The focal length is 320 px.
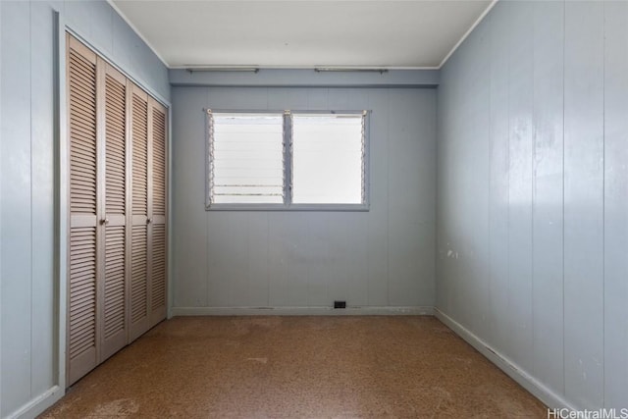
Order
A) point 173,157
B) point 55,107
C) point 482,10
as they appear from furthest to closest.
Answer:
point 173,157, point 482,10, point 55,107

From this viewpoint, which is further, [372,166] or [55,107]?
[372,166]

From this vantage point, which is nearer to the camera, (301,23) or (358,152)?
(301,23)

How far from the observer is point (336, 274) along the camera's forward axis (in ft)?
11.7

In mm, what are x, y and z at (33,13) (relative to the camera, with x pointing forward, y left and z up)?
(1735, 1504, 1054)

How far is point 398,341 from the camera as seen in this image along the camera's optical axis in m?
2.82

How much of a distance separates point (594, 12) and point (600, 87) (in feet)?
1.23

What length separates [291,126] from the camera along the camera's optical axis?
3.55 m

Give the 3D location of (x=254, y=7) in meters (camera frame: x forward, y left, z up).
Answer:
(2.44, 0.45, 1.52)

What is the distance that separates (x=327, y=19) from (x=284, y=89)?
107cm

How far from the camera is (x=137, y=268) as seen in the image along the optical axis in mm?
2855

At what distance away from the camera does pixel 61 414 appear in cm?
181

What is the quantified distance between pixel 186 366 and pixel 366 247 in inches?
81.0

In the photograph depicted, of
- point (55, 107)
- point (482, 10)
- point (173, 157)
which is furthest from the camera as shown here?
point (173, 157)

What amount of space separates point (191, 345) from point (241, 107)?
2.42 meters

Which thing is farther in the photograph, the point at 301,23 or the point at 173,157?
the point at 173,157

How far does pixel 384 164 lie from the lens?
3.57 metres

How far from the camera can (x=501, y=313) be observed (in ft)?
7.59

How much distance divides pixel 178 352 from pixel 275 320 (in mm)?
1033

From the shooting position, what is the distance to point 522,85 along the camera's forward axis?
209 centimetres

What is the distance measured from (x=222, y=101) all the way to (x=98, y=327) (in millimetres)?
2425

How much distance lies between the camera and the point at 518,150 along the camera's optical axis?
214 centimetres

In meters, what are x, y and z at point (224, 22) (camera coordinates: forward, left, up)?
(2.62, 0.73, 1.52)
